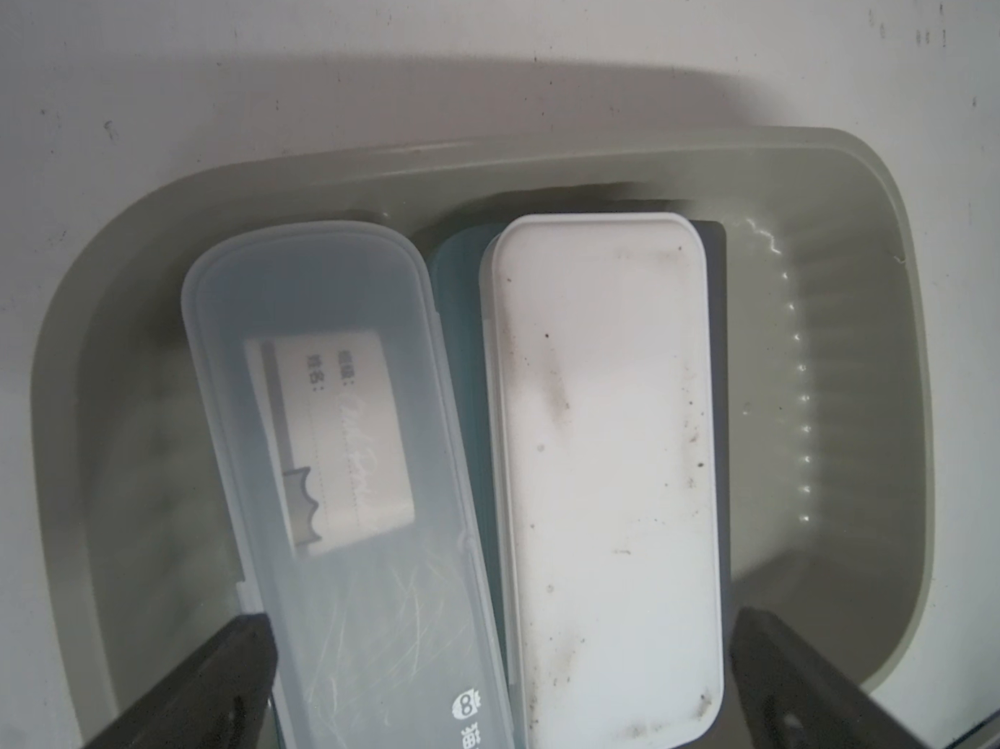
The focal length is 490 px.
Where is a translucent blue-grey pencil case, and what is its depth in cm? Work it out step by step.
Pixel: (337, 411)
Endpoints: (231, 522), (466, 474)
Size in the image = sqrt((466 - 231)^2 + (522 - 474)^2) = 240 px
Actual size: about 8.0 cm
Depth = focal length * actual size / size in the image = 490 * 8.0 / 240 = 16.3 cm
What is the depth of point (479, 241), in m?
0.191
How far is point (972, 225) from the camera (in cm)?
38.7
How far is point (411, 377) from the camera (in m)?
0.175
